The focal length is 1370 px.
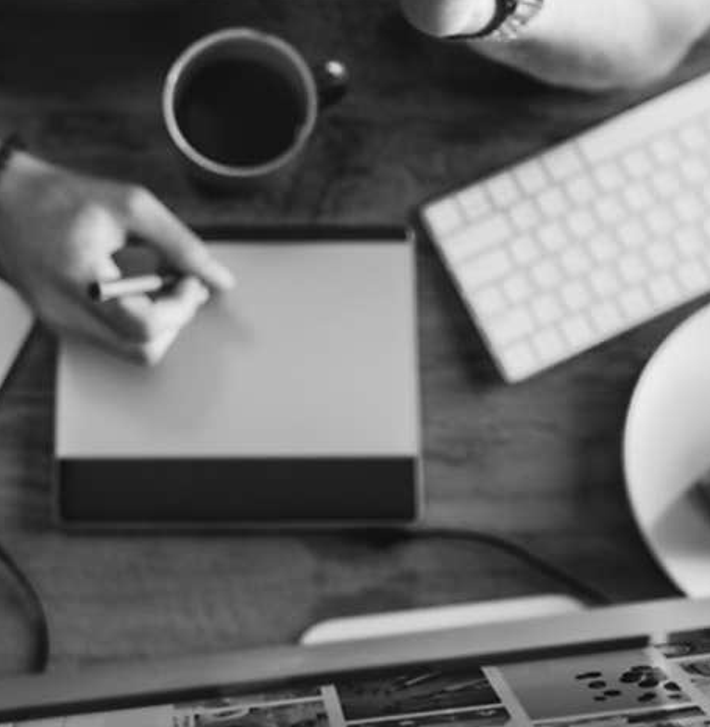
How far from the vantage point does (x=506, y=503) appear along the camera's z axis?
88 cm

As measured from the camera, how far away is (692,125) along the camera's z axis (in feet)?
2.92

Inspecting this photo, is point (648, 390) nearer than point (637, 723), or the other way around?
point (637, 723)

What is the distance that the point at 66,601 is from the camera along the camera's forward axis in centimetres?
87

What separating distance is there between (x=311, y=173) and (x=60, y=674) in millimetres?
348

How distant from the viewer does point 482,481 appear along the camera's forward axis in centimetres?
88

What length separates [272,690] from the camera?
0.73m

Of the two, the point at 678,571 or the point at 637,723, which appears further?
the point at 678,571

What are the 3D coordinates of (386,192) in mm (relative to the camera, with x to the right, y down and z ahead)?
(20, -112, 894)

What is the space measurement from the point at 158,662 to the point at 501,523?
0.24 metres

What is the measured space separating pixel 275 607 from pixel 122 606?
0.10 meters

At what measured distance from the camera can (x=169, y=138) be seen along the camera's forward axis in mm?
880

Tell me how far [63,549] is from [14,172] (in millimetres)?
242

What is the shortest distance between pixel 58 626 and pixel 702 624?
39 centimetres

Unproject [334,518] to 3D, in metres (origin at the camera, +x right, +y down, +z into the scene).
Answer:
(-0.01, 0.10, 0.87)

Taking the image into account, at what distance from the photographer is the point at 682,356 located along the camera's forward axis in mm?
866

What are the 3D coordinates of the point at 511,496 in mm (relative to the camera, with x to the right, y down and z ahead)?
(98, 83, 883)

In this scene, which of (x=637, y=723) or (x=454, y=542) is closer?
(x=637, y=723)

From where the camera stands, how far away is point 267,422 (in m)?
0.86

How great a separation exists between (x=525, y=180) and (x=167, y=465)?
0.29 metres

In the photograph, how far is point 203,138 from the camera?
0.84 metres
